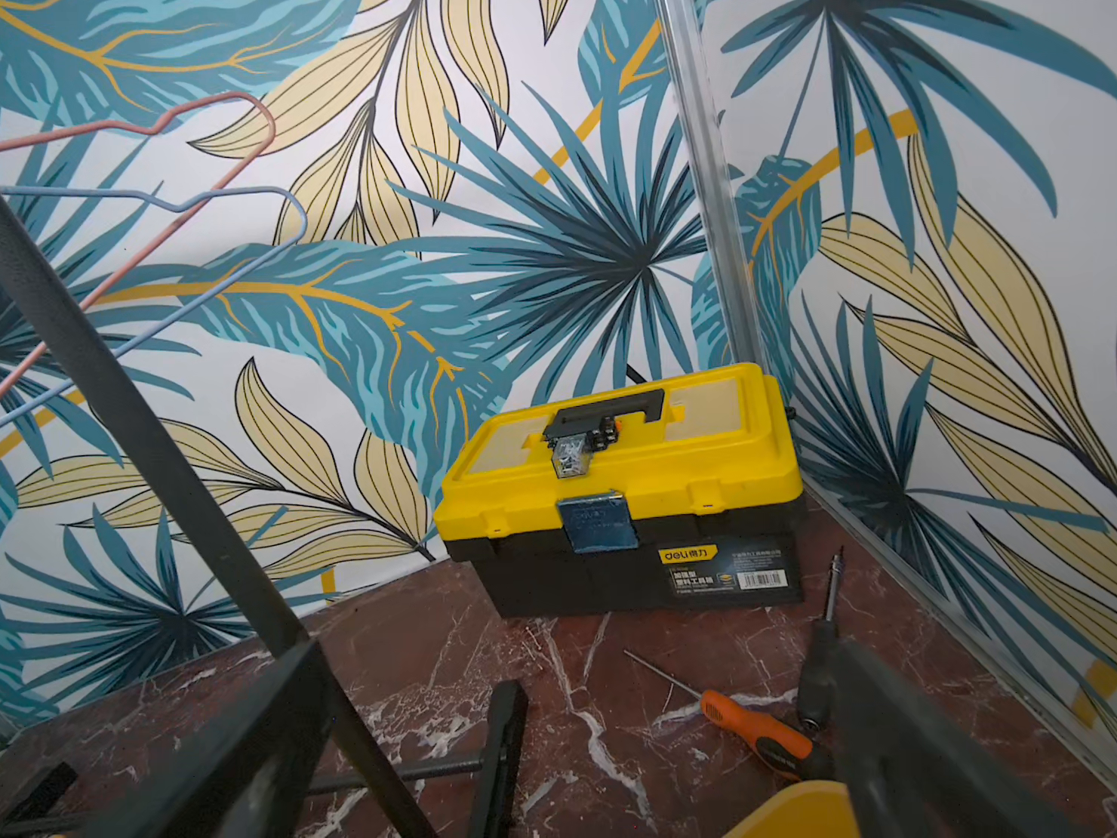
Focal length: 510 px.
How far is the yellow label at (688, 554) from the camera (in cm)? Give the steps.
Actual size ≈ 5.3 cm
Endpoints: (660, 557), (717, 551)
Apparent size = √((717 − 660)² + (557 − 551)²) = 57 px
Depth = focal length × actual size / apparent size = 510 × 5.3 / 57 = 47.4 cm
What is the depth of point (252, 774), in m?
0.075
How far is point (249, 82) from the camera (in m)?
0.571
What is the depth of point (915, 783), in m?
0.072
